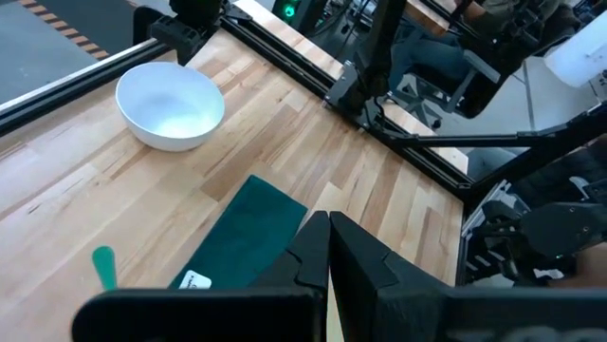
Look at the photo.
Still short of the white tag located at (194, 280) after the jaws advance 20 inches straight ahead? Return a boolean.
False

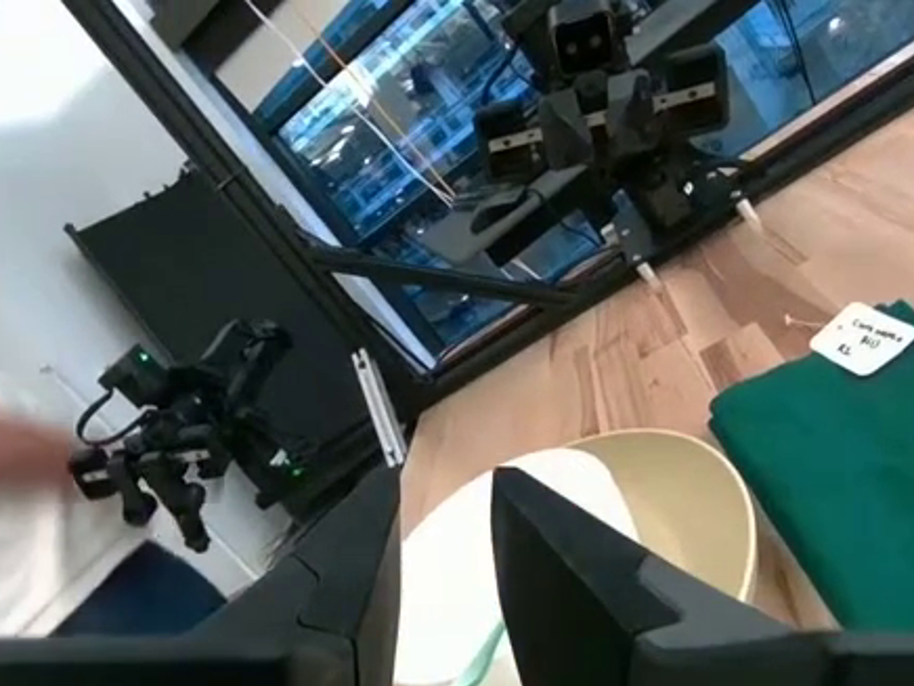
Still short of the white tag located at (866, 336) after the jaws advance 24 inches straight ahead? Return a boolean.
False

